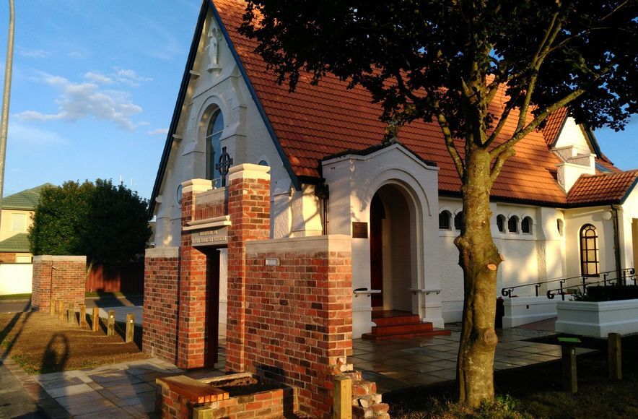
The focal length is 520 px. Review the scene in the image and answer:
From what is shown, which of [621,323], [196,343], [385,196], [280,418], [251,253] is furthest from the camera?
[385,196]

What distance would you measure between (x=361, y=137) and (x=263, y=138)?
2824 millimetres

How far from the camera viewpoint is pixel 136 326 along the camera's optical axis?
16.0 metres

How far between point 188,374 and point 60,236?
29.5 metres

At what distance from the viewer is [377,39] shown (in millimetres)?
8633

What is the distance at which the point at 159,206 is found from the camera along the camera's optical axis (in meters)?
19.6

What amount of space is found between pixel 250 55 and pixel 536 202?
1053 centimetres

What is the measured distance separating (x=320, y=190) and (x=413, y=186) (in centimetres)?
266

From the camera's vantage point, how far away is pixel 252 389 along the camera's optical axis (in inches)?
269

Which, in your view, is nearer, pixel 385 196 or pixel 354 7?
pixel 354 7

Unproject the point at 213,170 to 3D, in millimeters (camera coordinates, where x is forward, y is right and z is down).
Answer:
(17250, -3465, -1274)

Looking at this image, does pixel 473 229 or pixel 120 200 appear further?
pixel 120 200

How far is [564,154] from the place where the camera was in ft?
67.5

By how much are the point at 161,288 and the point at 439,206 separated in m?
8.56

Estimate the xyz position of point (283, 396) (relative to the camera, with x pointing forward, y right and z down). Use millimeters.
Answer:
(6445, -440, 2300)

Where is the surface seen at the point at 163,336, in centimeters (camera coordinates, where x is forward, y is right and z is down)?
(1055, -314, 256)

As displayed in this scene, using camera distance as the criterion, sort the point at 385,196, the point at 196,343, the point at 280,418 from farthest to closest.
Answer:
1. the point at 385,196
2. the point at 196,343
3. the point at 280,418

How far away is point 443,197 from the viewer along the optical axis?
15.7m

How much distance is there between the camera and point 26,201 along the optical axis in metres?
43.9

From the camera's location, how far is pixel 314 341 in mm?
6359

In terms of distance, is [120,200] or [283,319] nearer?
[283,319]

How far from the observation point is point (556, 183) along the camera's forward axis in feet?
63.3

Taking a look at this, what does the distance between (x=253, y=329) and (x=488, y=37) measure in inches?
216
